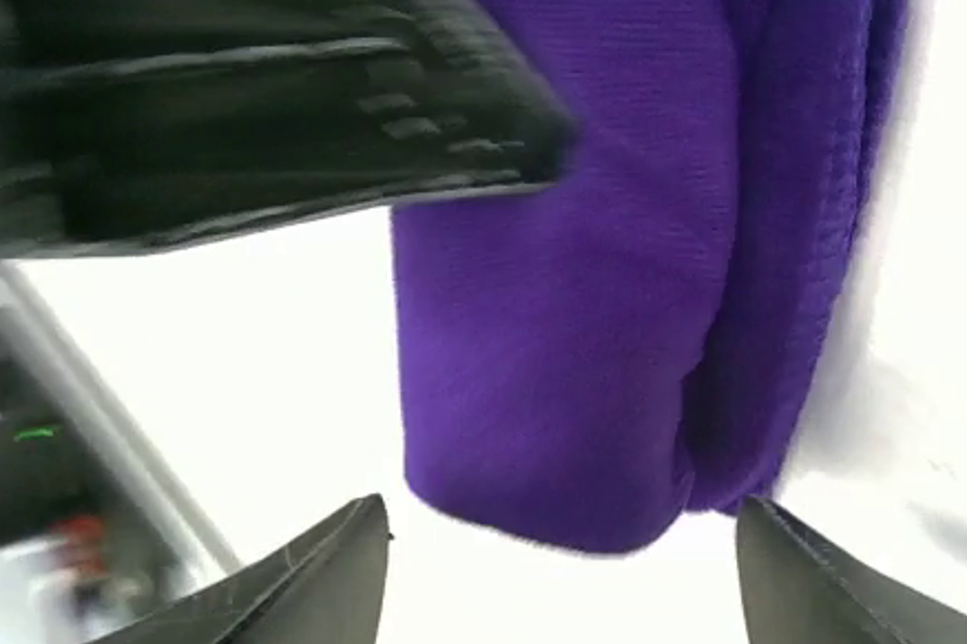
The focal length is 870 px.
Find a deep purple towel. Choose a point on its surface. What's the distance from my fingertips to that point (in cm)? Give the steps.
Where the fingertips would meet: pixel (560, 519), depth ≈ 14.9 cm
Deep purple towel: pixel (611, 333), depth ≈ 14.8 cm
Ahead = object depth - fingertip depth = 14.8 - 14.9 = -0.1 cm
Right of the fingertips ≈ 0.9 cm
Down from the fingertips ≈ -3.2 cm
Distance = √(ahead² + right² + down²) = √((-0.1)² + 0.9² + (-3.2)²) = 3.3 cm
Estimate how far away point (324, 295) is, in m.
0.274
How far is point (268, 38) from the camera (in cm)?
11.4
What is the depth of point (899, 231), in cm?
16.2
